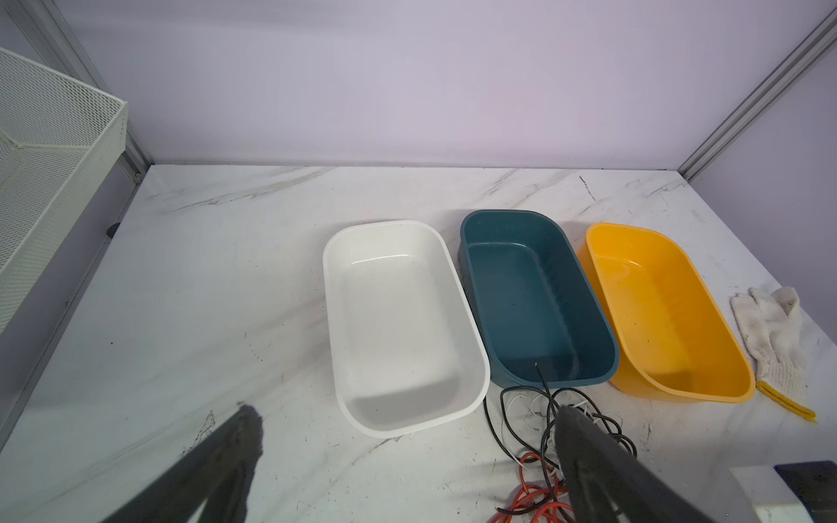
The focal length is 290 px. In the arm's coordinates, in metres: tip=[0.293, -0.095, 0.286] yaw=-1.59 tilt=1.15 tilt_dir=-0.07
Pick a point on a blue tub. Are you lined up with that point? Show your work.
Blue tub: pixel (536, 309)
Spot straight below the gripper: (378, 485)
Error right in the image ≈ 0.220 m
Error up in the image ≈ 0.196 m
Image right, in the arm's axes = (cos(yaw), sin(yaw)) = (cos(-1.59), sin(-1.59)) = (-0.019, -1.000)
Image up, in the arm's axes = (-sin(yaw), cos(yaw)) = (1.000, -0.019)
Move = error right × image right + error up × image up = 0.220 × (-0.019, -1.000) + 0.196 × (1.000, -0.019) = (0.192, -0.224) m
Target = tip + move = (0.293, -0.095) + (0.192, -0.224) = (0.485, -0.319) m
Distance to move = √(0.192² + (-0.224)²) = 0.295 m
Lined up (within 0.02 m)? 0.295 ≥ 0.02, so no
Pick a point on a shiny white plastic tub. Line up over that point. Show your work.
Shiny white plastic tub: pixel (408, 351)
Spot straight below the gripper: (378, 485)
Error right in the image ≈ 0.029 m
Error up in the image ≈ 0.130 m
Image right, in the arm's axes = (cos(yaw), sin(yaw)) = (cos(-1.59), sin(-1.59)) = (-0.019, -1.000)
Image up, in the arm's axes = (-sin(yaw), cos(yaw)) = (1.000, -0.019)
Move = error right × image right + error up × image up = 0.029 × (-0.019, -1.000) + 0.130 × (1.000, -0.019) = (0.129, -0.031) m
Target = tip + move = (0.293, -0.095) + (0.129, -0.031) = (0.422, -0.126) m
Distance to move = √(0.129² + (-0.031)²) = 0.133 m
Lined up to begin with (within 0.02 m)? 0.133 ≥ 0.02, so no
